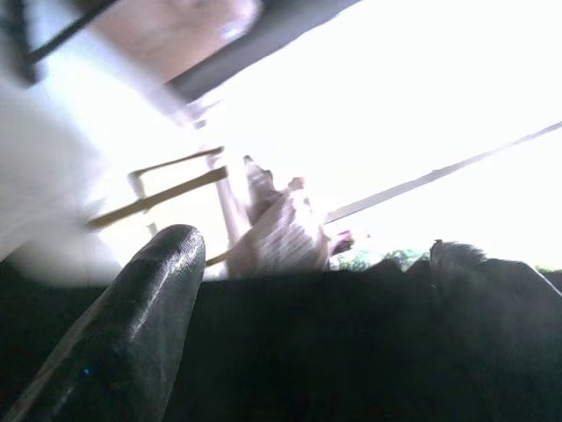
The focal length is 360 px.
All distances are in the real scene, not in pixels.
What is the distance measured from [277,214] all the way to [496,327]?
73.9cm

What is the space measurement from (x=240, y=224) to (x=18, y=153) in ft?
1.79

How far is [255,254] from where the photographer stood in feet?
2.55

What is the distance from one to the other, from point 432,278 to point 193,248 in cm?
6.5

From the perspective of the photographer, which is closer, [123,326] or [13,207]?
[123,326]

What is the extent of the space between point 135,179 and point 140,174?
0.065ft

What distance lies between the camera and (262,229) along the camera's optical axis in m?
0.78

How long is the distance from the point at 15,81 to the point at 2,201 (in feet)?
1.05

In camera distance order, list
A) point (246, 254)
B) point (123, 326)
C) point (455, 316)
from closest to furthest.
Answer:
point (123, 326) → point (455, 316) → point (246, 254)

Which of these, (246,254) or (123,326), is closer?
(123,326)

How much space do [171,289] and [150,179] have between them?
0.97 metres

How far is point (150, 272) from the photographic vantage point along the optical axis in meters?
0.07

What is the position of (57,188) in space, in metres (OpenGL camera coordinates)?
(-0.566, 0.067, -0.886)

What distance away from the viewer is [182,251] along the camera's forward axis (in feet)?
0.28

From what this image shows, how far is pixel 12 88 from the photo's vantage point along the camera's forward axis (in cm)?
86.8

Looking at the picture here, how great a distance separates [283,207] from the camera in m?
0.84

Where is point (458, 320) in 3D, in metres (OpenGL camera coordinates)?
(0.041, -0.025, -0.087)

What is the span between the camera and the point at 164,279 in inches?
2.86

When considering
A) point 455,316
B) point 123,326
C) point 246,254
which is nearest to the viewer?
point 123,326

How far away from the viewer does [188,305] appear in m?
0.09

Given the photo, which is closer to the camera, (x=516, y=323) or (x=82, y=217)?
(x=516, y=323)

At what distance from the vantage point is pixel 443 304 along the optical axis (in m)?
0.10

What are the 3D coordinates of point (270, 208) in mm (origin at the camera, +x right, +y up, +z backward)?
(-35, 14, -821)
